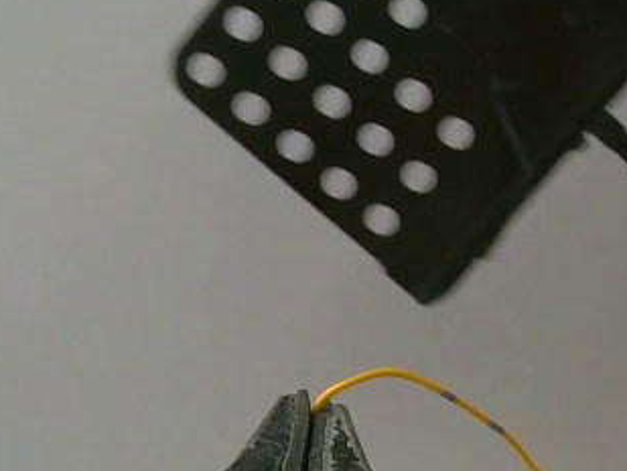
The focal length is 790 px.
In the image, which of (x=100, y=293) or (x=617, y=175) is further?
(x=617, y=175)

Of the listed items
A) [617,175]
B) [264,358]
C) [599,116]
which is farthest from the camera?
[617,175]

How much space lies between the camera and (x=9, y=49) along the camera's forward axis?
0.727 meters

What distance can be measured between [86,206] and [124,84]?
12.1 cm

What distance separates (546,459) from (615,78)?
1.371 ft

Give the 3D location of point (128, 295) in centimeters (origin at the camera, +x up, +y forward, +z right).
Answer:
(-5.5, 72.3, -16.6)

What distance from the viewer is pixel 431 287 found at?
1.992ft

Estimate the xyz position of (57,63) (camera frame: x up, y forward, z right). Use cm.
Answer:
(15.4, 73.8, -23.1)

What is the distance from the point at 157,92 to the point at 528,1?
0.358 metres

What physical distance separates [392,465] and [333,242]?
0.228 metres

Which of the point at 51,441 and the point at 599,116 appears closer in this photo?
the point at 599,116

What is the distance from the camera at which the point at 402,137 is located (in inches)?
23.64

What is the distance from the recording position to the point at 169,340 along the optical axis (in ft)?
2.383

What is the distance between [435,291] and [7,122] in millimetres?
406

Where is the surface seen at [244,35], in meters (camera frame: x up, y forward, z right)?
(0.147, 0.598, -0.050)

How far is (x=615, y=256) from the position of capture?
877 millimetres

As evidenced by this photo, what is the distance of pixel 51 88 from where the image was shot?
0.734 metres

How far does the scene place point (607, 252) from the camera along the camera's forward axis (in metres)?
0.876

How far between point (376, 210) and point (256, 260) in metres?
0.188

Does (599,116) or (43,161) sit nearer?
(599,116)

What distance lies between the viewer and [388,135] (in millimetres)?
601

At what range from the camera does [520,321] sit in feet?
2.718

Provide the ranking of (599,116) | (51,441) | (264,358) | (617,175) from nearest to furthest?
1. (599,116)
2. (51,441)
3. (264,358)
4. (617,175)
